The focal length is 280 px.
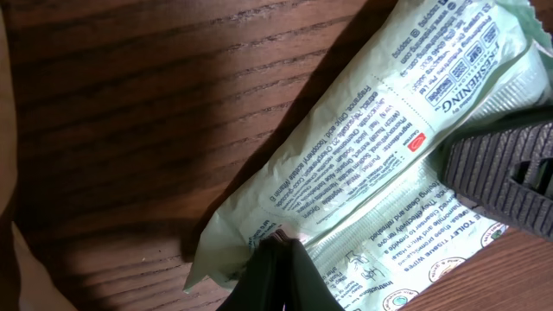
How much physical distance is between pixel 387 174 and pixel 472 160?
2.2cm

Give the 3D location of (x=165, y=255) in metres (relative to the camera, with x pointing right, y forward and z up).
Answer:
(-0.038, 0.094, -0.033)

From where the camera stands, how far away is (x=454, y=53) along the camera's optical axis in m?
0.070

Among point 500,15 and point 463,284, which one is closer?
point 500,15

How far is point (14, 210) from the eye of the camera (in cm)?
7.5

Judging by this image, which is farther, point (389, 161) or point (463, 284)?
point (463, 284)

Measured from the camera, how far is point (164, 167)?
0.084m

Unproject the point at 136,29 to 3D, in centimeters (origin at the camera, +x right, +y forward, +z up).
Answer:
(-3.6, 7.0, 3.2)

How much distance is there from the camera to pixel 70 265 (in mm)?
85

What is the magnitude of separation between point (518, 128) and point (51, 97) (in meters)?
0.117

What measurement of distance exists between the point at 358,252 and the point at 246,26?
0.256ft

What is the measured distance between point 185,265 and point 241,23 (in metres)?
0.081

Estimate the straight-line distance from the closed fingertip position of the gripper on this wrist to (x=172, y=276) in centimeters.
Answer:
3.7

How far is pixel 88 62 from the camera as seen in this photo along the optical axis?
70 millimetres

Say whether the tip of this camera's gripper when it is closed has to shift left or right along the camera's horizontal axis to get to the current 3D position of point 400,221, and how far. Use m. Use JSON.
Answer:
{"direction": "right", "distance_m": 0.041}

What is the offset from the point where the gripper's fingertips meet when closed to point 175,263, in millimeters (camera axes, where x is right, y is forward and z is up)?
(-34, 1, -3)

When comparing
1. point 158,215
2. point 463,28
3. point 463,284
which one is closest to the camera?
point 463,28

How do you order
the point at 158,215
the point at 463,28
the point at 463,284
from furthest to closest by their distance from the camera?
1. the point at 463,284
2. the point at 158,215
3. the point at 463,28

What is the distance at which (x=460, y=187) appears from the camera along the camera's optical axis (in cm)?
7.9

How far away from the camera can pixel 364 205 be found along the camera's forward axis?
0.086 m

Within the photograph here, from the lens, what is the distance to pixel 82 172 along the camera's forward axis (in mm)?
78

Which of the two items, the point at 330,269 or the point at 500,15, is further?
the point at 330,269

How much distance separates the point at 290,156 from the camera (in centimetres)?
8.0

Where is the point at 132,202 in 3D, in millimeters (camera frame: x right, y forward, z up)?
(-44, 85, -14)

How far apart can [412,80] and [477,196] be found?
3.8 cm

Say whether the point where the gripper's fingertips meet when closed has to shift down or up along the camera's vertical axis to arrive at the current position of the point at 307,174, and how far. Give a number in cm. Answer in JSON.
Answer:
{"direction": "up", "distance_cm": 2.9}
